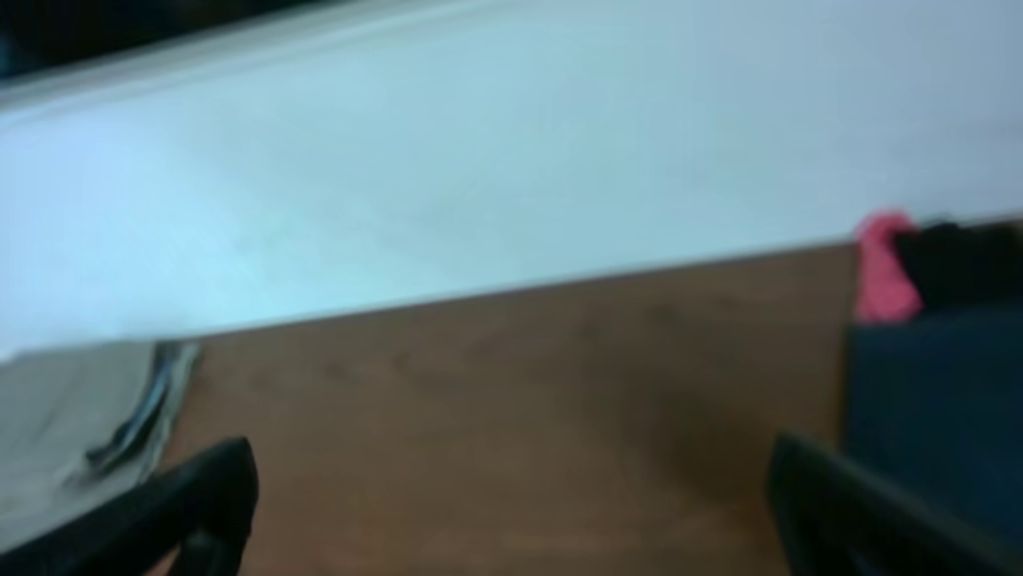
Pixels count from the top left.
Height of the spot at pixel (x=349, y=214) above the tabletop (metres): 0.176
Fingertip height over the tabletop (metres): 0.394
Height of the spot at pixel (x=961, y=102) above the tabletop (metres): 0.174
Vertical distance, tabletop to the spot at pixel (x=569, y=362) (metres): 0.000
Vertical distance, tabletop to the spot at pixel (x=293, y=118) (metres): 0.300
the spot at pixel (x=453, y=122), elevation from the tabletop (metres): 0.261
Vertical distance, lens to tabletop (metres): 0.482
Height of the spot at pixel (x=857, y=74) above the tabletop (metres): 0.225
